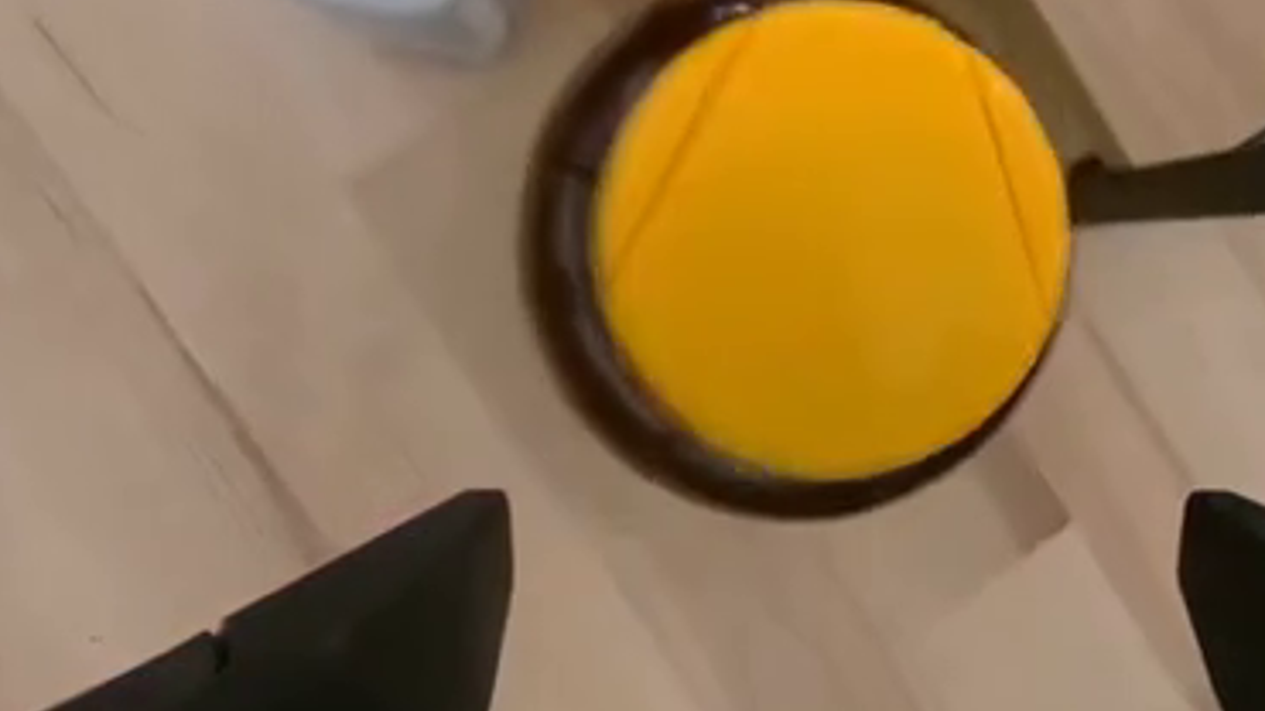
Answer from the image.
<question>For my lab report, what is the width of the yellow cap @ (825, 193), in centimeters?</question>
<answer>Probably around 4.4 cm.</answer>
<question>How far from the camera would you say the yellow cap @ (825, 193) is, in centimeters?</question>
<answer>It's roughly 10.2 cm from the lens.</answer>
